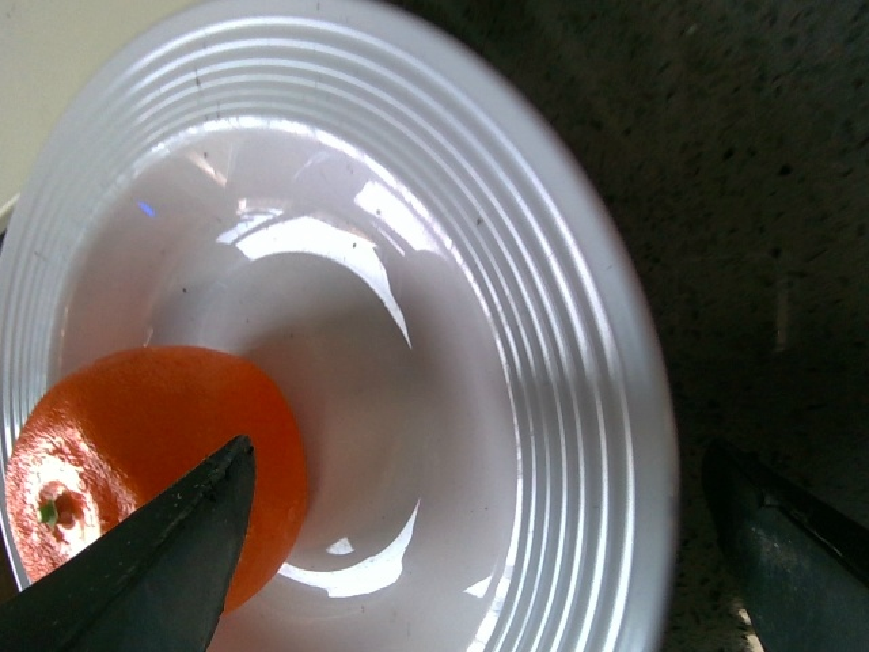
(1) Which side of the image centre is crowded by the plate at (303, 186), right or left?
Solution: Left
(2) To come at the orange at (133, 420) from its side facing away from the gripper, should you approach it from its left or right, in the camera's view?
Solution: Left
(3) If the plate at (303, 186) were pushed directly toward the centre of the photo, which way would it move in the image, left or right?
Solution: Right
(4) Turn this photo upside down. Is the orange at (133, 420) then to the left or right of the gripper?
Solution: Right
